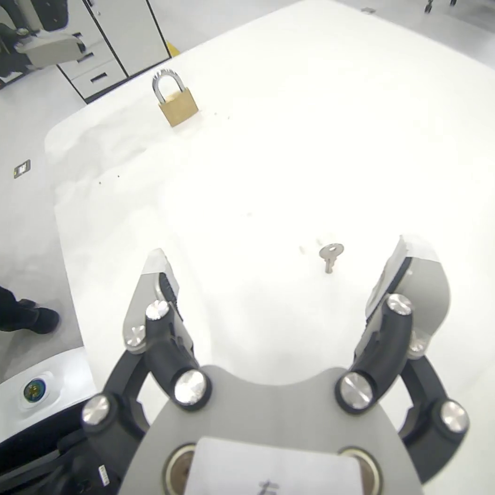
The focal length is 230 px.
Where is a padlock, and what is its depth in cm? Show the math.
Position in the image: (178, 107)
Edge pixels: (159, 103), (185, 87)
Size in the image = sqrt((185 - 159)**2 + (103 - 87)**2) = 31 px
Real size ~ 4.0 cm
Depth = focal length * real size / size in the image = 230 * 4.0 / 31 = 29.7 cm
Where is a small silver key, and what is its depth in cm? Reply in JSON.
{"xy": [330, 251], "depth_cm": 17.3}
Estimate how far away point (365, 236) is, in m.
0.198
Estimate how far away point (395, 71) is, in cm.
29.3
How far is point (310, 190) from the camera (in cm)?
22.6
